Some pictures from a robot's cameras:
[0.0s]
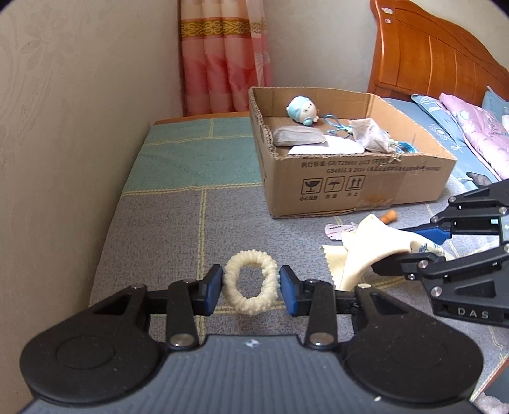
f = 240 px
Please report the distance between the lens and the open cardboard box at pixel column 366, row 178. 0.218 m
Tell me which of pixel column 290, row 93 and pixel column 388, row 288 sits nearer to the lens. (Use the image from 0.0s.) Pixel column 388, row 288
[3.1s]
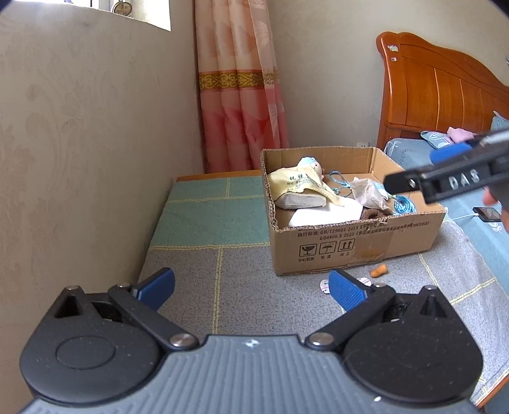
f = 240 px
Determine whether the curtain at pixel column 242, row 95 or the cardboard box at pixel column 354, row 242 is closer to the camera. The cardboard box
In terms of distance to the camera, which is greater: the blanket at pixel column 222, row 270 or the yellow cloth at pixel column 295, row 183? The yellow cloth
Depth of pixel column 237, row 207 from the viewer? 0.410 m
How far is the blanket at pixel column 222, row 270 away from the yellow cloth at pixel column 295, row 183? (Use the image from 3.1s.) 0.182 m
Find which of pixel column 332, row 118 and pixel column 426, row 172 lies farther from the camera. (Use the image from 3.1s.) Pixel column 332, row 118
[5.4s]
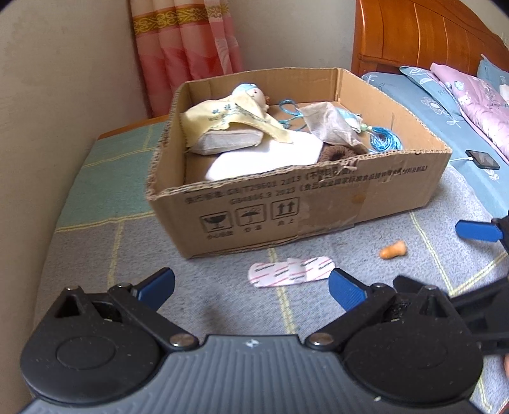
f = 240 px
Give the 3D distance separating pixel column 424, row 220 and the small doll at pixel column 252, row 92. 0.261 m
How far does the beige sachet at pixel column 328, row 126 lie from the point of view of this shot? 0.222 m
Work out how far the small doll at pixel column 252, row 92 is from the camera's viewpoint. 0.287 m
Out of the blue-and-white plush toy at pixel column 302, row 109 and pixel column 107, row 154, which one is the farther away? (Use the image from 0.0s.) The blue-and-white plush toy at pixel column 302, row 109
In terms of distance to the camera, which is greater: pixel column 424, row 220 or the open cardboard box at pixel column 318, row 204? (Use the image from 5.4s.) Pixel column 424, row 220
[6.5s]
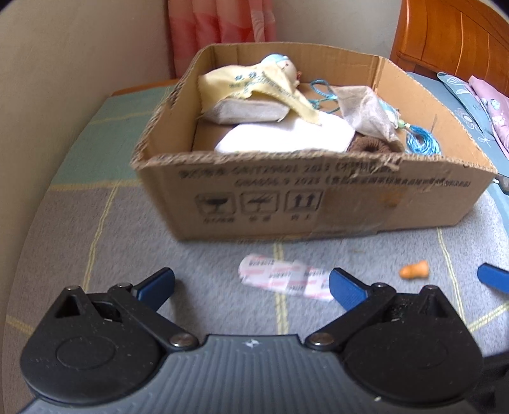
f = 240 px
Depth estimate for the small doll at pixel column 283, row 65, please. 0.238 m
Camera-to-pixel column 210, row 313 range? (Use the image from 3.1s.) 0.252 m
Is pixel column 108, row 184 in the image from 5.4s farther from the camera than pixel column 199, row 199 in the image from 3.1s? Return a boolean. False
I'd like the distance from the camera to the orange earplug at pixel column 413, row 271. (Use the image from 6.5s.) 0.139 m
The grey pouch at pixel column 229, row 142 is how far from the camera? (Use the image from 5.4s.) 0.230 m
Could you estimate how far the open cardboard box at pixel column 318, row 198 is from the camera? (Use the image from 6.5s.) 0.126 m
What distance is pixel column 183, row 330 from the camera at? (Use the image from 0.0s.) 0.065 m
